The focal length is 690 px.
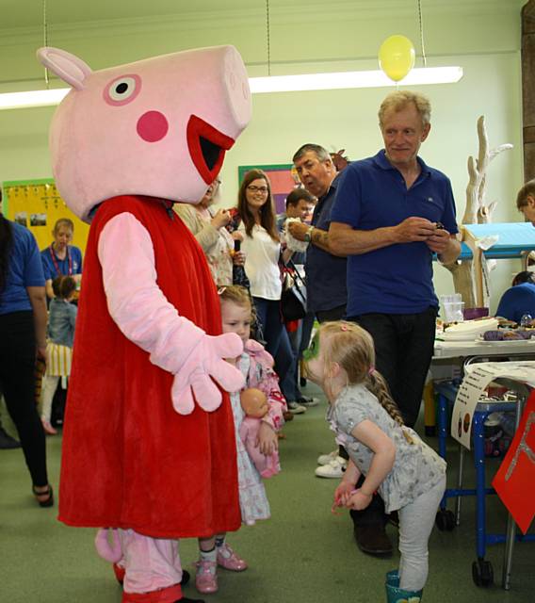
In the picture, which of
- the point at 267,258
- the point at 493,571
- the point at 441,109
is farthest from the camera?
the point at 441,109

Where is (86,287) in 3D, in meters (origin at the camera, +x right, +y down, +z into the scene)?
(-0.40, -0.03, 1.54)

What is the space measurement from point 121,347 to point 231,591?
2.92 ft

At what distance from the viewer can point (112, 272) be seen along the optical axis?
139cm

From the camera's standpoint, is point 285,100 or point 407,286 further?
point 285,100

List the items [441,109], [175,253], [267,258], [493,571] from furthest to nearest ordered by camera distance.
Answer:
[441,109], [267,258], [493,571], [175,253]

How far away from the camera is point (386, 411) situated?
1.63m

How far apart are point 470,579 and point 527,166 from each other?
18.5 ft

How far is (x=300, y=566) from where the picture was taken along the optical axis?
2123mm

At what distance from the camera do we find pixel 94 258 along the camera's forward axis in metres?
1.53

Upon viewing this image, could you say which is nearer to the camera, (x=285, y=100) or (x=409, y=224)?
(x=409, y=224)

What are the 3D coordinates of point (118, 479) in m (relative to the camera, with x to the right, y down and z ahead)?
(-0.32, 0.38, 1.49)

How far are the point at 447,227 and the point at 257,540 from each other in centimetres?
126

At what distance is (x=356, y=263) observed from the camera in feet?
7.29

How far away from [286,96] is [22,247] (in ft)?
16.0

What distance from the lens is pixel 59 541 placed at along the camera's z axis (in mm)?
2453

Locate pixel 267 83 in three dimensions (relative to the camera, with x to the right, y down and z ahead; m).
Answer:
(0.00, -1.71, 5.44)

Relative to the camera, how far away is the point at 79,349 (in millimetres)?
1521

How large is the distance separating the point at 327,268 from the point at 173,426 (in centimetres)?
145

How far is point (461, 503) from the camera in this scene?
2588 millimetres

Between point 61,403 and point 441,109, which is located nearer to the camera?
point 61,403

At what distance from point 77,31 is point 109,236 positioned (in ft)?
21.3

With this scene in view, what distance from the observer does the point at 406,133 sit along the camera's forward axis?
85.3 inches
